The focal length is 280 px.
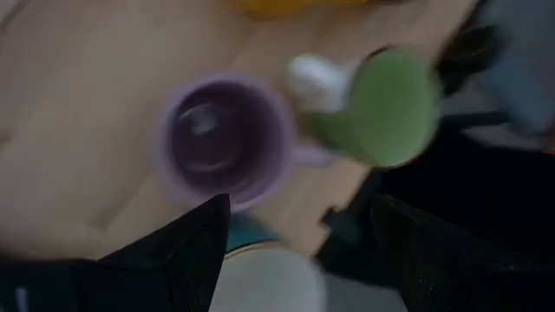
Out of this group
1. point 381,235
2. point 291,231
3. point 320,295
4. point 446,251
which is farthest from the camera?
point 291,231

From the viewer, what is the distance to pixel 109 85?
0.225 metres

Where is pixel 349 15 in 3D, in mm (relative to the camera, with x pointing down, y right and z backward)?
(-153, 74, -297)

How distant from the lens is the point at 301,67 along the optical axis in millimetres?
201

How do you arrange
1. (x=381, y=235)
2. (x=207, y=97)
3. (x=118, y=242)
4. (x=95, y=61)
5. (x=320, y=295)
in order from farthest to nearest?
(x=118, y=242), (x=95, y=61), (x=320, y=295), (x=207, y=97), (x=381, y=235)

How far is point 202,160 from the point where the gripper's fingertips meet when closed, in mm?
86

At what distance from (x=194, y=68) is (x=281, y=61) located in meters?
0.084

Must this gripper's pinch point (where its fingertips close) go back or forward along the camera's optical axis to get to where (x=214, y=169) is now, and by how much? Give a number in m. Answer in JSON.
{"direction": "forward", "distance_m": 0.065}

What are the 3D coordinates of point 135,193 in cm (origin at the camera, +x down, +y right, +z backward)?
(3.1, -12.6, -24.5)

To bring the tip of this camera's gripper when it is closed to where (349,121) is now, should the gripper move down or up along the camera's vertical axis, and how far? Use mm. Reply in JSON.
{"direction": "up", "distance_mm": 45}

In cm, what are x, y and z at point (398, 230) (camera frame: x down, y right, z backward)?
(2.2, 3.7, -8.6)

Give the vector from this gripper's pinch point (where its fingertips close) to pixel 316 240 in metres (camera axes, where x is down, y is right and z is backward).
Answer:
(0.077, 0.033, -0.218)

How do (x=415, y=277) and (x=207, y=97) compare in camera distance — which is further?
(x=207, y=97)

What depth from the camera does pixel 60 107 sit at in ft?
0.702

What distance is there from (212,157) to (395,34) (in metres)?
0.273

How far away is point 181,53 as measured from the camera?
241 millimetres

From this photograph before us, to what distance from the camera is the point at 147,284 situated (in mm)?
51

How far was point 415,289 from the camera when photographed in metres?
0.079

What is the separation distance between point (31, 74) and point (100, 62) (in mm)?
45

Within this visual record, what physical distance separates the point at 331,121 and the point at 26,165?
233 millimetres

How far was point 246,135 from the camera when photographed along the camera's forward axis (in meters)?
0.183

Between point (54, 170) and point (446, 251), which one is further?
point (54, 170)

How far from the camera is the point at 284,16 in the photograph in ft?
0.868

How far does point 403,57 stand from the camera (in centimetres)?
21.1

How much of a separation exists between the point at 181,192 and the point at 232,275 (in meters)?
0.058

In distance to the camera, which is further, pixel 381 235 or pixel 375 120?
pixel 375 120

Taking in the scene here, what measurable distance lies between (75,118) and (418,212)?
0.814 feet
